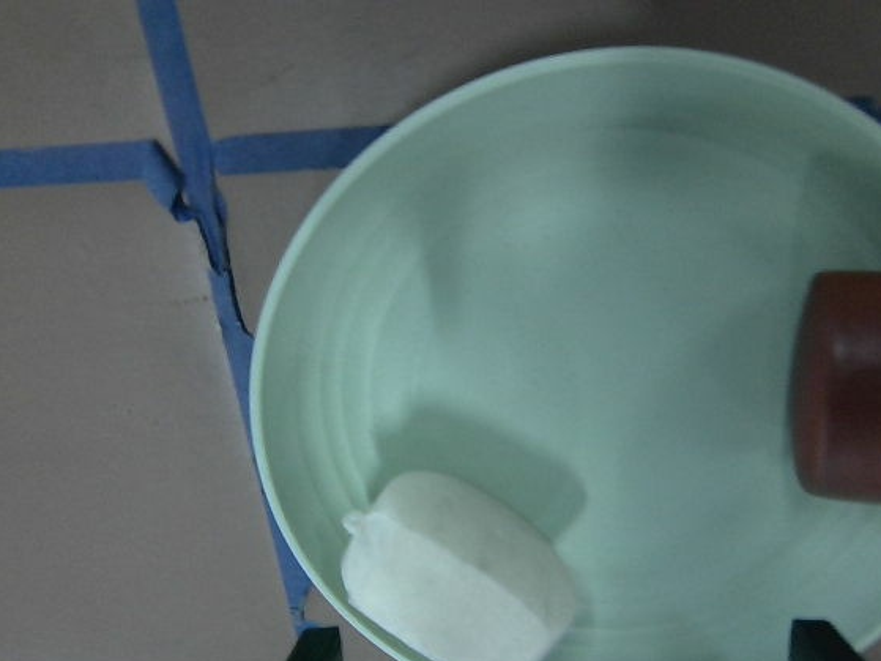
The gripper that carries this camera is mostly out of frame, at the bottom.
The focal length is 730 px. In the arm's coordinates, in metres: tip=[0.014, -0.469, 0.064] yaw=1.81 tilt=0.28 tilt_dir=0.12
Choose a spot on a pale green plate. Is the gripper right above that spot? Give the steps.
Pale green plate: at (624, 190)
Going straight down, the gripper lands at: (552, 481)
Offset right in the picture ≈ 0.017 m
Offset up in the picture ≈ 0.088 m
Picture right, in the arm's axes = (cos(yaw), sin(yaw)) = (cos(1.81), sin(1.81)) = (-0.237, 0.972)
Picture up, in the arm's axes = (-sin(yaw), cos(yaw)) = (-0.972, -0.237)
Move = offset right × picture right + offset up × picture up = 0.017 × (-0.237, 0.972) + 0.088 × (-0.972, -0.237) = (-0.090, -0.004) m
Target = tip + move = (0.014, -0.469) + (-0.090, -0.004) = (-0.076, -0.473) m
Length of the move = √((-0.090)² + (-0.004)²) = 0.090 m
Lined up (within 0.02 m)? 0.090 ≥ 0.02, so no
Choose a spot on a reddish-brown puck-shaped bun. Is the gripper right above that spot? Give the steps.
Reddish-brown puck-shaped bun: at (880, 388)
Going straight down, the gripper lands at: (552, 481)
Offset right in the picture ≈ 0.073 m
Offset up in the picture ≈ 0.048 m
Picture right, in the arm's axes = (cos(yaw), sin(yaw)) = (cos(1.81), sin(1.81)) = (-0.237, 0.972)
Picture up, in the arm's axes = (-sin(yaw), cos(yaw)) = (-0.972, -0.237)
Move = offset right × picture right + offset up × picture up = 0.073 × (-0.237, 0.972) + 0.048 × (-0.972, -0.237) = (-0.064, 0.060) m
Target = tip + move = (0.014, -0.469) + (-0.064, 0.060) = (-0.050, -0.409) m
Length of the move = √((-0.064)² + 0.060²) = 0.088 m
Lined up (within 0.02 m)? 0.088 ≥ 0.02, so no
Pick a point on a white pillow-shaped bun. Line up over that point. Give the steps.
White pillow-shaped bun: at (459, 579)
Going straight down, the gripper lands at: (552, 481)
Offset right in the picture ≈ -0.025 m
Offset up in the picture ≈ -0.006 m
Picture right, in the arm's axes = (cos(yaw), sin(yaw)) = (cos(1.81), sin(1.81)) = (-0.237, 0.972)
Picture up, in the arm's axes = (-sin(yaw), cos(yaw)) = (-0.972, -0.237)
Move = offset right × picture right + offset up × picture up = -0.025 × (-0.237, 0.972) + (-0.006) × (-0.972, -0.237) = (0.012, -0.023) m
Target = tip + move = (0.014, -0.469) + (0.012, -0.023) = (0.026, -0.492) m
Length of the move = √(0.012² + (-0.023)²) = 0.026 m
Lined up before the move (within 0.02 m)? 0.026 ≥ 0.02, so no
